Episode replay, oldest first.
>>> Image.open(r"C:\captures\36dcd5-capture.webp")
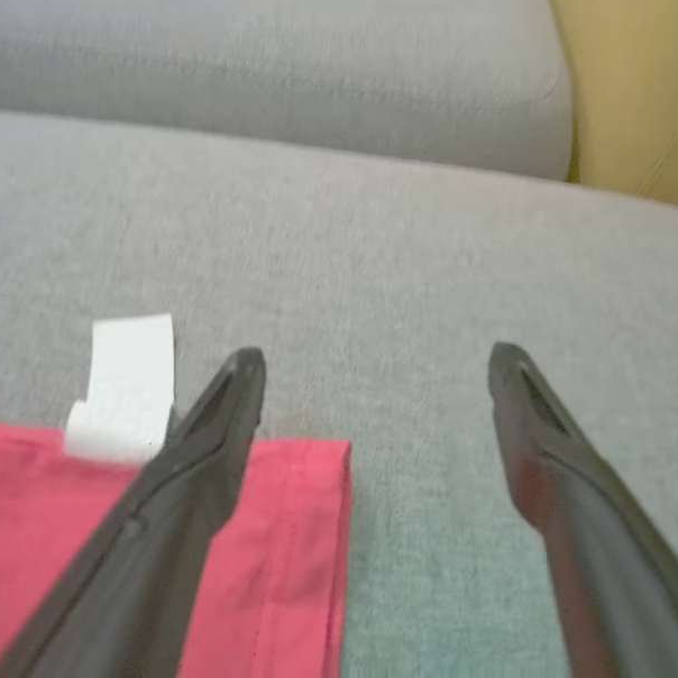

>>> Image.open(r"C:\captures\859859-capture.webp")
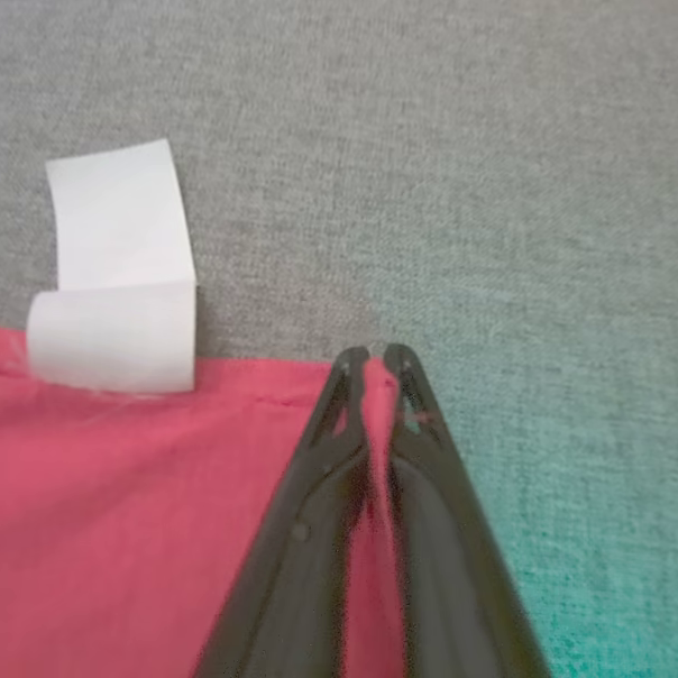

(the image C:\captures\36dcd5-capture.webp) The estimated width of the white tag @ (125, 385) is 0.03 m.
